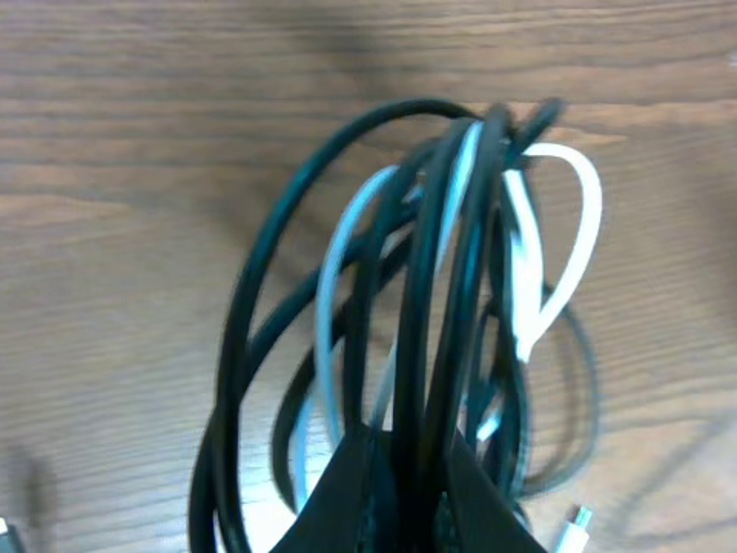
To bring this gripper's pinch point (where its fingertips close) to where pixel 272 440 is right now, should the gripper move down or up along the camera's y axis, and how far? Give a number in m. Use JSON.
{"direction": "down", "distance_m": 0.044}

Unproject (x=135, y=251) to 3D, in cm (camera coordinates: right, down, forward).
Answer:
(-11.4, -1.2, 25.4)

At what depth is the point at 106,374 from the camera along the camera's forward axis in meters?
0.245

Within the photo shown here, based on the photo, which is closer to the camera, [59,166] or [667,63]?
[59,166]

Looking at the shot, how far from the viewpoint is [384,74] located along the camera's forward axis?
0.283 m

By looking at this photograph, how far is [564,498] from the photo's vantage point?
0.877 feet

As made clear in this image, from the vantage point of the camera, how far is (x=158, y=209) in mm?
257

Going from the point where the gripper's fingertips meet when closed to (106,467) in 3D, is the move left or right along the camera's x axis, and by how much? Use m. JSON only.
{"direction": "left", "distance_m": 0.128}

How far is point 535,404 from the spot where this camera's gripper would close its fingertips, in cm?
20.1

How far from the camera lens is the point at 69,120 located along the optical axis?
25.7 cm

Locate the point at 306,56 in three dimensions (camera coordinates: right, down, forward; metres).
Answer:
(-0.034, -0.121, 0.277)

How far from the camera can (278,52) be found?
275mm

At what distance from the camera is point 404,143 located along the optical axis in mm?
279

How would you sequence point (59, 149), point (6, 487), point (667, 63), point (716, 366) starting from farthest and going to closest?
point (667, 63)
point (716, 366)
point (59, 149)
point (6, 487)

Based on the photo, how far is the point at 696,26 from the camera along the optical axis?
0.318 metres

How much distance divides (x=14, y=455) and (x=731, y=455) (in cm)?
38.4

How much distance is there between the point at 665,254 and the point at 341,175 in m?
0.203

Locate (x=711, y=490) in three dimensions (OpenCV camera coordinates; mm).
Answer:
(205, 128, 280)

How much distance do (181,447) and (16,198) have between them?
0.143 m

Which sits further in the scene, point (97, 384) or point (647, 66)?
point (647, 66)

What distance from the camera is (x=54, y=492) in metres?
0.236

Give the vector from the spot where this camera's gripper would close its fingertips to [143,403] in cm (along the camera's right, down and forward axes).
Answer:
(-11.3, 2.7, 15.1)

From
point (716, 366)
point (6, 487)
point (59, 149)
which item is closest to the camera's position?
point (6, 487)

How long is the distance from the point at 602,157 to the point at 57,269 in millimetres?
304

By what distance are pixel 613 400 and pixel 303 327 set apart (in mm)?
182

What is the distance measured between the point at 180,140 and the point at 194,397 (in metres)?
0.130

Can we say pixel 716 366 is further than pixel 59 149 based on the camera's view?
Yes
